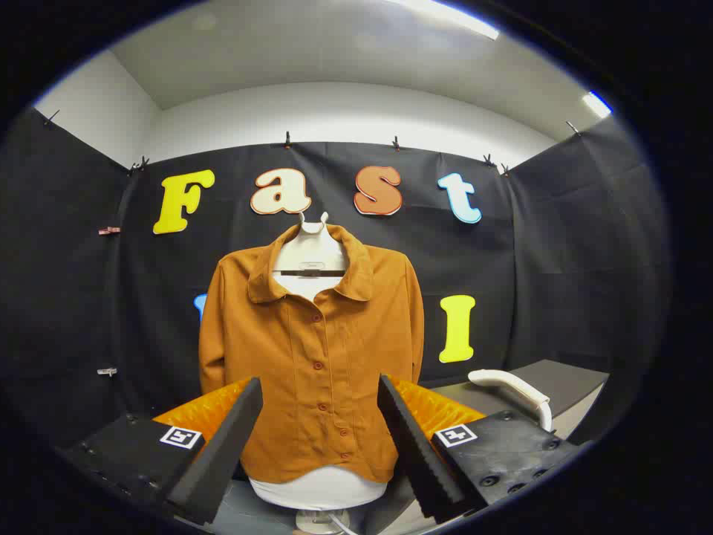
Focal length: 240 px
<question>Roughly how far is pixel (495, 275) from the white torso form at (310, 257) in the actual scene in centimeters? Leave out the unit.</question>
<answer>97</answer>
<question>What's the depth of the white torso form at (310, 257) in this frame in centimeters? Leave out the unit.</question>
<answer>45</answer>
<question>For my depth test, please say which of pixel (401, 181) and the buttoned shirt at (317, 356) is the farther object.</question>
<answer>pixel (401, 181)</answer>
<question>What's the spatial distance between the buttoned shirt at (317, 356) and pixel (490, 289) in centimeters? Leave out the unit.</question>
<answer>96</answer>
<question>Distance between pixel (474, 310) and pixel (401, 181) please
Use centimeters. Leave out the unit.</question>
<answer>72</answer>
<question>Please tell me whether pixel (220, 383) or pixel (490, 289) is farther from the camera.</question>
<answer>pixel (490, 289)</answer>
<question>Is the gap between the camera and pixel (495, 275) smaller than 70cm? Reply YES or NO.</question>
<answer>NO</answer>
